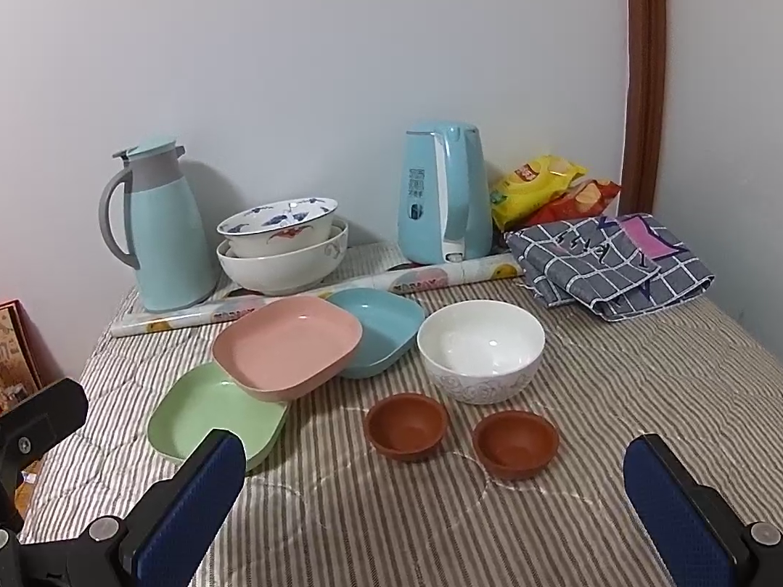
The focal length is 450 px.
Prompt: Relative to the teal thermos jug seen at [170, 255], is steering to the left a move away from or toward it?
Response: toward

Prompt: On which side should I place a label so it stays clear of the teal thermos jug, left or right?
Response: right

